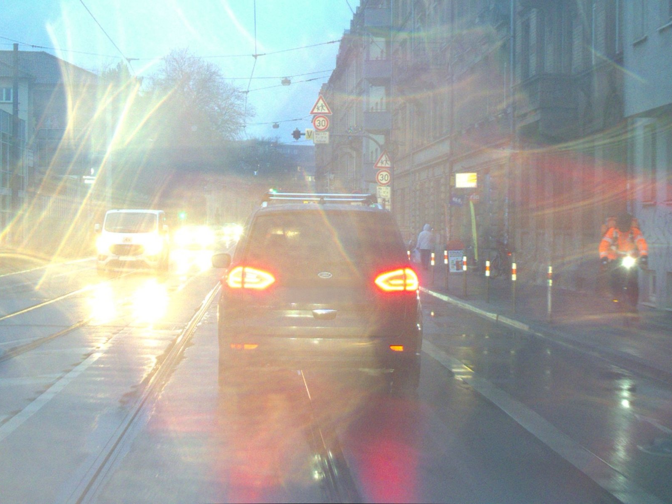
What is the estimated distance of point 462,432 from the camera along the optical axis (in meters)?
11.7

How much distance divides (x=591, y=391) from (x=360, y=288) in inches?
397

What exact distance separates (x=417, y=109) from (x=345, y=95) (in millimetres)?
2720

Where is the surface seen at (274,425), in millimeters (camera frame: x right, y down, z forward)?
(-501, 1416, 11807)

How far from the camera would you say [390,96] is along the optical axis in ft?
175

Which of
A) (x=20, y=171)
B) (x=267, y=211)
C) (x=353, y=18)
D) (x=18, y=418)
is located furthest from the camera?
(x=20, y=171)

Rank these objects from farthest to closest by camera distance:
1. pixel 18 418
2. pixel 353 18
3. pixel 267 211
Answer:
pixel 353 18 > pixel 267 211 > pixel 18 418

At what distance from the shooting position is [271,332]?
11849 millimetres

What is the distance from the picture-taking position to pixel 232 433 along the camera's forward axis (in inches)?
461

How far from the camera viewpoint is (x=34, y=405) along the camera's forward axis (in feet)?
38.8

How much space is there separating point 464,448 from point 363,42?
42.3 m

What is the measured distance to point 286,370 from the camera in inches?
469

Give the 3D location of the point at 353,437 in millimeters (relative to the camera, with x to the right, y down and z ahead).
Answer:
(138, 1501, 11713)

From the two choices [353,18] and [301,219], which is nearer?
[301,219]

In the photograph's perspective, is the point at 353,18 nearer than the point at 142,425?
No

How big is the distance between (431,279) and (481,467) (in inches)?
62.4

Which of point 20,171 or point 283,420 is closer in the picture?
point 283,420

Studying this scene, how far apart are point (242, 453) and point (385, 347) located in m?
1.46

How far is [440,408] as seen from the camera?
11.9 metres

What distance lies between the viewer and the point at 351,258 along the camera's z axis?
39.2ft

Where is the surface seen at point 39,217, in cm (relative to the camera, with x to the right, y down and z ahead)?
(-1641, -190, 7949)

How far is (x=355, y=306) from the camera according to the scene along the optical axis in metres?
11.9

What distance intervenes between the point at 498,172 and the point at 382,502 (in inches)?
1368
